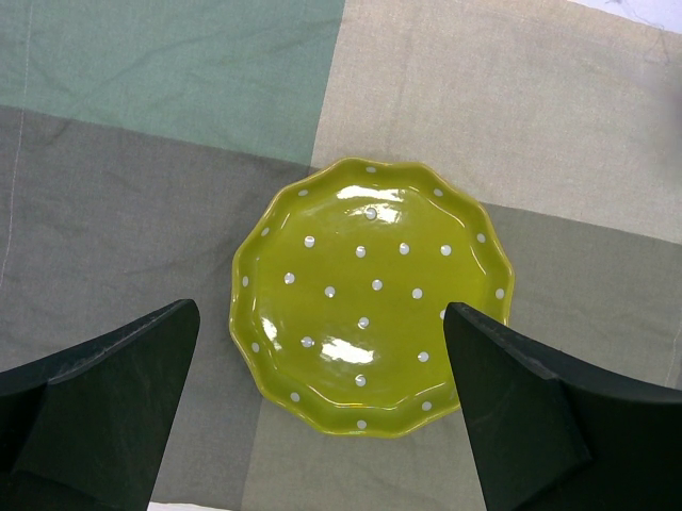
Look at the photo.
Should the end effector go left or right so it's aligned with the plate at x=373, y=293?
right
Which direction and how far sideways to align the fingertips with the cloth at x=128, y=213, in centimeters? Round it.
left by 14 cm
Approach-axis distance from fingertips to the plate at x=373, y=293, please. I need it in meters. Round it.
roughly 0.09 m
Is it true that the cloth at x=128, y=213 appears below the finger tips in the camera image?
no
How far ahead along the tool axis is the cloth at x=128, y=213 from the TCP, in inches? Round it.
roughly 5 in
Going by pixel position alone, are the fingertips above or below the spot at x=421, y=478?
above
